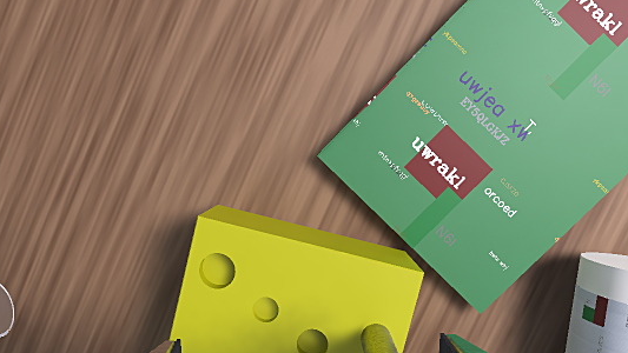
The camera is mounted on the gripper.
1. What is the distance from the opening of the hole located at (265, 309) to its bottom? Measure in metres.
0.004 m
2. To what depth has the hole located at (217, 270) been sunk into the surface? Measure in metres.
0.007 m
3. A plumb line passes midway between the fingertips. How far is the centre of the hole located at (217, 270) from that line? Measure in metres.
0.045 m
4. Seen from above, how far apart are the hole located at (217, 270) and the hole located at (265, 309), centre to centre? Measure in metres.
0.029 m
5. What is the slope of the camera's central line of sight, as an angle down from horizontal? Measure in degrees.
87°
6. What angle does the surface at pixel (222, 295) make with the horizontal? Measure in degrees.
0°
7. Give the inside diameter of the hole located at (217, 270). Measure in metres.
0.017 m
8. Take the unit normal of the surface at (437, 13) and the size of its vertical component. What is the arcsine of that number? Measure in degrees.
90°
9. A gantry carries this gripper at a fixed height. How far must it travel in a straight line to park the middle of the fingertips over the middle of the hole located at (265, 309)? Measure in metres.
0.024 m
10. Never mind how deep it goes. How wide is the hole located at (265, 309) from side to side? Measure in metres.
0.012 m
